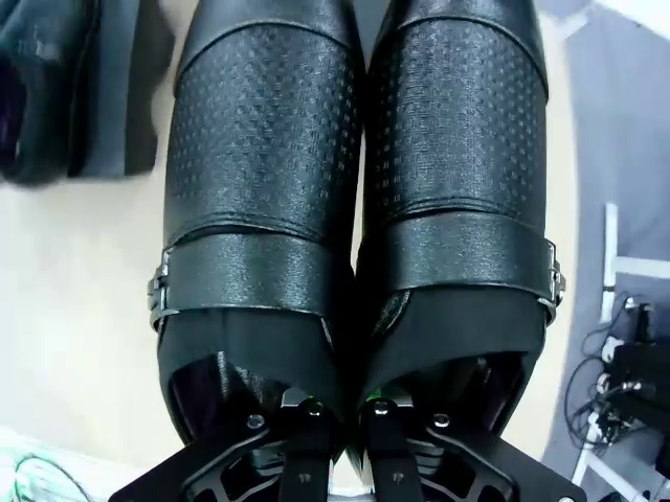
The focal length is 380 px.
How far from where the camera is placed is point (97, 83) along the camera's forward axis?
0.28 m

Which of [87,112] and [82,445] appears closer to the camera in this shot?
[87,112]

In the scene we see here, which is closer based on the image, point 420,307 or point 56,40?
point 420,307

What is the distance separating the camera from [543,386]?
389 millimetres

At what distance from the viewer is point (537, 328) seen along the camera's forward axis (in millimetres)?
98

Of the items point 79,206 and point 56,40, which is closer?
point 56,40

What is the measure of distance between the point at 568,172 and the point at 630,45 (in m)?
1.72

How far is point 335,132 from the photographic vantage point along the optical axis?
0.12 meters

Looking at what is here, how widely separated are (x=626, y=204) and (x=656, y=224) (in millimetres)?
236

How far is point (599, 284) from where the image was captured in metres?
1.26

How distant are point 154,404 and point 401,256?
390mm

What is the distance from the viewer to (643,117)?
4.067ft

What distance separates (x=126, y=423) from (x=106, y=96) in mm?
363

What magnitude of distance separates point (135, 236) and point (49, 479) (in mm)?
621

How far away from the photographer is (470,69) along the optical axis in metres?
0.11

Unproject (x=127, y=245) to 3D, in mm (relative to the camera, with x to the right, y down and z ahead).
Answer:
(-226, -15, 367)

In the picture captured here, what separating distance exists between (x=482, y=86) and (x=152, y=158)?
351mm

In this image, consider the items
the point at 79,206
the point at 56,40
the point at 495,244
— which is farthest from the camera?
the point at 79,206

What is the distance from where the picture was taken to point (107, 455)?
379 mm

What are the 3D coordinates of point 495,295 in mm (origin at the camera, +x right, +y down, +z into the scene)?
(43, 10, 97)

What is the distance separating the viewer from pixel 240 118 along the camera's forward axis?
10.8 cm

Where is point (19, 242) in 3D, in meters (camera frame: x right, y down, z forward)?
(-0.404, -0.021, 0.361)

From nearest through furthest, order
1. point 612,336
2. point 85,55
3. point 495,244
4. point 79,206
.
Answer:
point 495,244 < point 85,55 < point 79,206 < point 612,336
